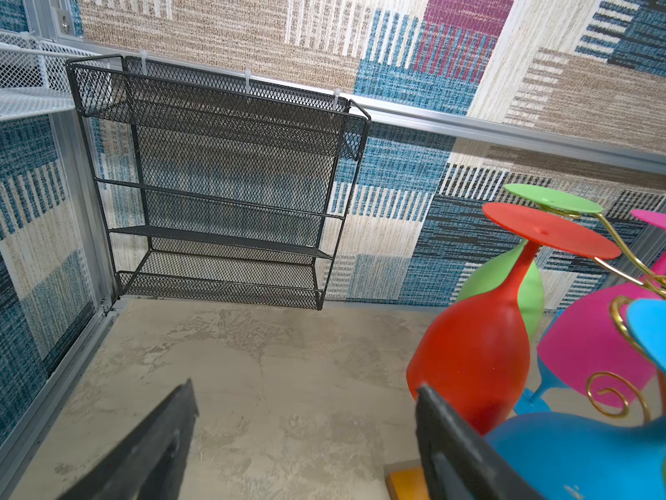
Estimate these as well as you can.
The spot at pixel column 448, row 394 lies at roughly 250 millimetres from the camera.
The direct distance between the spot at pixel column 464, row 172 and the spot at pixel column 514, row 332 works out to 426 millimetres.
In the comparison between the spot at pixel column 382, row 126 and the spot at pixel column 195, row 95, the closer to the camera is the spot at pixel column 195, row 95.
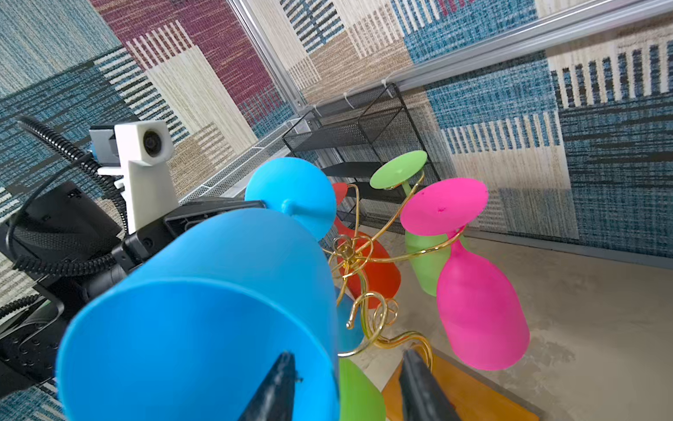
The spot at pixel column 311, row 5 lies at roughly 622 millimetres from the camera.
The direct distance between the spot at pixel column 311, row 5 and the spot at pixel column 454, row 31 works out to 323 millimetres.
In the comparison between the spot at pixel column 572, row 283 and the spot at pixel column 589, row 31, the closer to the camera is the spot at pixel column 589, row 31.
